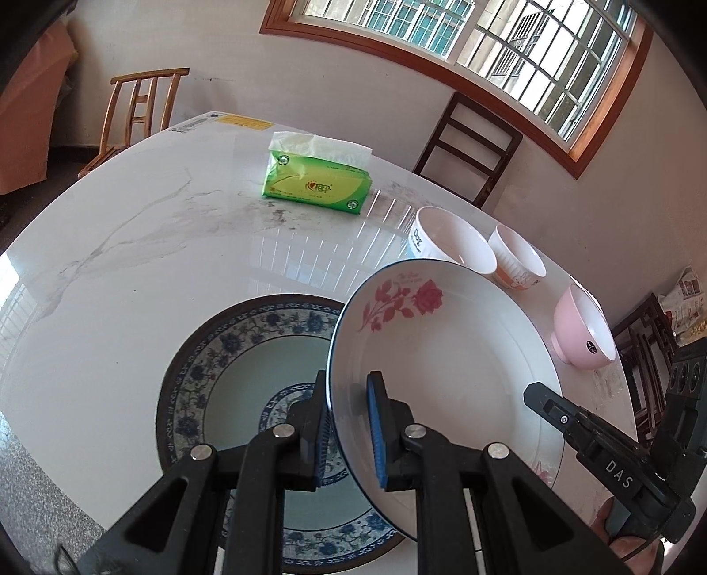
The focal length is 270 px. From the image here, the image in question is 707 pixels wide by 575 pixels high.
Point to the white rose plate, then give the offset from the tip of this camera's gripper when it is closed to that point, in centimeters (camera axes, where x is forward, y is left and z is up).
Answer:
[442, 354], offset (3.8, -6.2, 0.3)

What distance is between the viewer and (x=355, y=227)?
345 mm

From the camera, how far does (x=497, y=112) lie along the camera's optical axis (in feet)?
2.472

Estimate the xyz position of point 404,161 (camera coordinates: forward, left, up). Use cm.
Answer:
(101.3, -23.3, 60.8)

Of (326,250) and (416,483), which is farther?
(326,250)

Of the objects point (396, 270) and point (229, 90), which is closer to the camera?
point (396, 270)

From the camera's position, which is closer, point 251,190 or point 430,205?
point 251,190

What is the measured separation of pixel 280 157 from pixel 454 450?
34.0 cm

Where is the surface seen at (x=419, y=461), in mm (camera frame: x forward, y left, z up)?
(68, -21, -45)

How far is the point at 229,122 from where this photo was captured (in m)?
0.464

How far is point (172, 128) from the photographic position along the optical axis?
0.392 m

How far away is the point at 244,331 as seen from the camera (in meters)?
0.189

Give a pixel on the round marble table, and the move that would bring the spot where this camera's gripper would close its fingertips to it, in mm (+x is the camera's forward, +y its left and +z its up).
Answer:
[133,266], offset (71, 211, 74)

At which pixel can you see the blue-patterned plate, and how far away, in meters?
(230, 376), 0.173 meters

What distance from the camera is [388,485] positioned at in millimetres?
65

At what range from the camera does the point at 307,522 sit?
13.1 centimetres

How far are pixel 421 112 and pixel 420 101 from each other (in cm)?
4.9

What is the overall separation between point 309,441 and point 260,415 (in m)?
0.108

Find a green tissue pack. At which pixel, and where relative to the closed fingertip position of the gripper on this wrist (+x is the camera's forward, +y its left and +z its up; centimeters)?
[318,182], offset (17.6, 3.7, 18.6)

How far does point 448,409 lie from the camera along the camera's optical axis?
0.498 ft

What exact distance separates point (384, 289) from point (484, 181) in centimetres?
116.0
